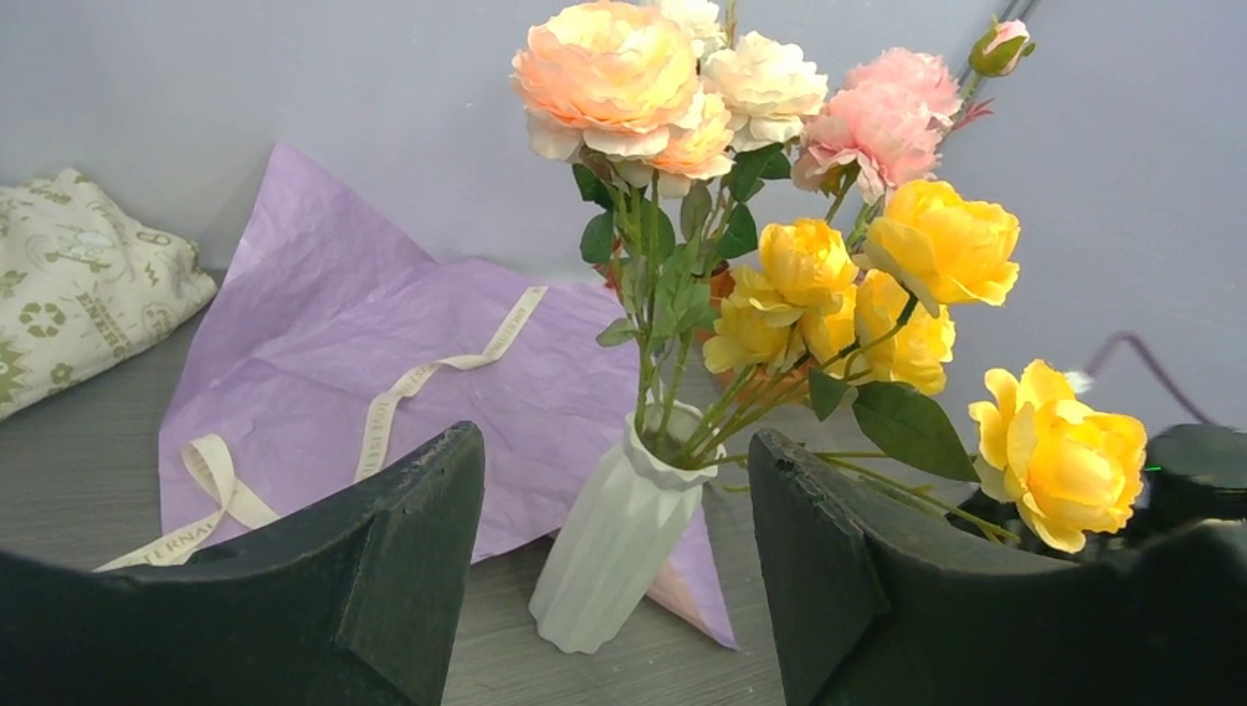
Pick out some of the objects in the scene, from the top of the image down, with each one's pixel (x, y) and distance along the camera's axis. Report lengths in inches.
- pink flower: [997, 53], 14.3 in
- pink flower: [927, 75], 14.6 in
- peach flower: [613, 78], 9.1 in
- pink flower: [885, 130], 12.5 in
- peach flower: [697, 153], 11.5 in
- yellow flower: [944, 247], 8.2 in
- yellow flower: [808, 262], 10.0 in
- floral fabric pouch: [86, 289], 21.7 in
- purple wrapping paper: [322, 303], 27.7 in
- yellow flower: [824, 336], 10.7 in
- yellow flower: [746, 336], 11.2 in
- yellow flower: [916, 355], 10.4 in
- cream ribbon: [208, 459], 20.3 in
- white vase: [625, 522], 16.7 in

